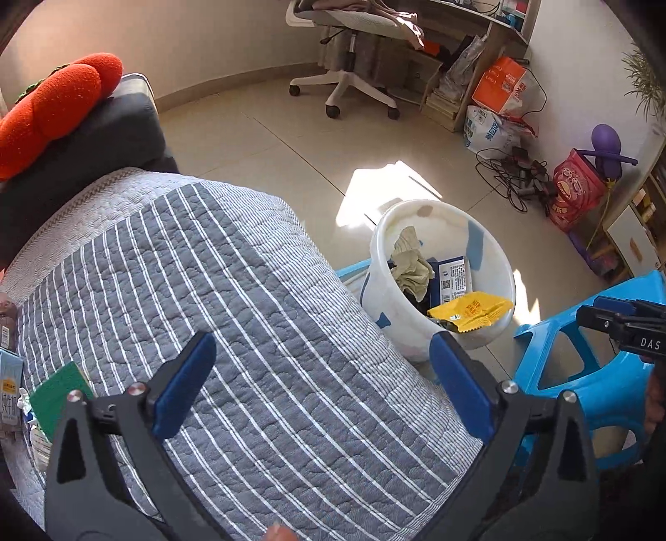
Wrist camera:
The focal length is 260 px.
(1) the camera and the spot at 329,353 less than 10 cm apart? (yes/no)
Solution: no
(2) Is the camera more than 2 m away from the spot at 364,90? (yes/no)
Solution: no
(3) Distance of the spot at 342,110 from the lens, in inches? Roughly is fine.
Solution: I'd estimate 42 in.
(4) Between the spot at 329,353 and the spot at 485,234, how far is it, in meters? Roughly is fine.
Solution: Roughly 0.24 m.
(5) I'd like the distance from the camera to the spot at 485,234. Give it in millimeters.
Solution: 275 mm from the camera.
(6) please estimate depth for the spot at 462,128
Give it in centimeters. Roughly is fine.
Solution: Its depth is about 106 cm.
